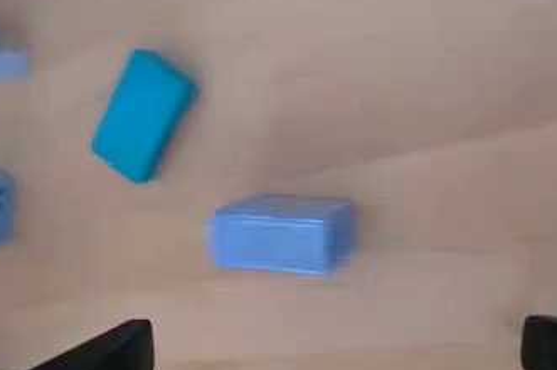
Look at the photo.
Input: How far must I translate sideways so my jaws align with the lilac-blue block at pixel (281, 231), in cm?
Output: Left 1.6 cm
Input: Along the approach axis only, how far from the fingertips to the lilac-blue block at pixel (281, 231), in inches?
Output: 5.0 in
